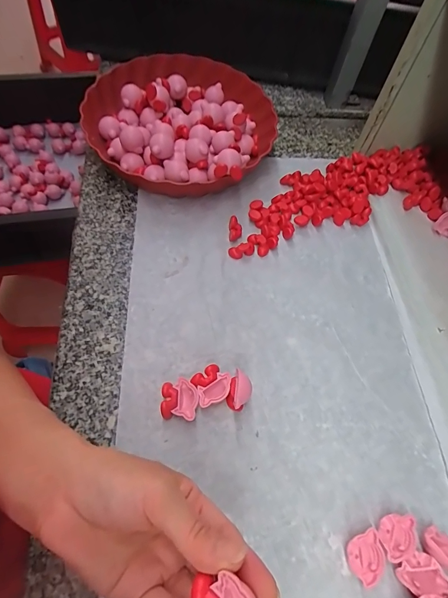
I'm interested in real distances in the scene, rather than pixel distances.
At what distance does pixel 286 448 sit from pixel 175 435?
10.0 cm

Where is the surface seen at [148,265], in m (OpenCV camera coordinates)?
(-0.085, -0.038, 0.386)

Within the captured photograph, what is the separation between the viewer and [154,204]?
43.3 centimetres

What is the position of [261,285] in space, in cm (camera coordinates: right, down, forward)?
(4.3, -1.6, 39.1)

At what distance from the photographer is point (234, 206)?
0.433m

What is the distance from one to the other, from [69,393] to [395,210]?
0.440m

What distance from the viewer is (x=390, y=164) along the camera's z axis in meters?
0.452

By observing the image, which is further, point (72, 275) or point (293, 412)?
point (72, 275)

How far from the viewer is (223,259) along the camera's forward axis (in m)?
0.399

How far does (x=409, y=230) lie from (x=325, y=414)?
0.265m

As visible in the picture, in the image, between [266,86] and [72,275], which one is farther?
[266,86]

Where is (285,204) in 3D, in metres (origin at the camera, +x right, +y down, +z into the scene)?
(0.079, -0.121, 0.437)

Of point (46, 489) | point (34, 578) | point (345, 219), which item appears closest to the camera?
point (46, 489)

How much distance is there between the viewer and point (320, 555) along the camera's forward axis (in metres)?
0.275

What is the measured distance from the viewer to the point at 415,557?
271 millimetres

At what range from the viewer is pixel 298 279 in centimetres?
39.6

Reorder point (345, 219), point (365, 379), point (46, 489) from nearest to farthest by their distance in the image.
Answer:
point (46, 489) → point (365, 379) → point (345, 219)

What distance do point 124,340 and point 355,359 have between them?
0.237 m

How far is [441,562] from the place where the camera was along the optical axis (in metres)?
0.267

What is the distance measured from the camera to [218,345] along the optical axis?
0.349 meters

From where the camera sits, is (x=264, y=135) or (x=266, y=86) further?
(x=266, y=86)

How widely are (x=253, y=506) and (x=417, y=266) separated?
320mm

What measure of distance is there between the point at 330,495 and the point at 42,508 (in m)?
0.226
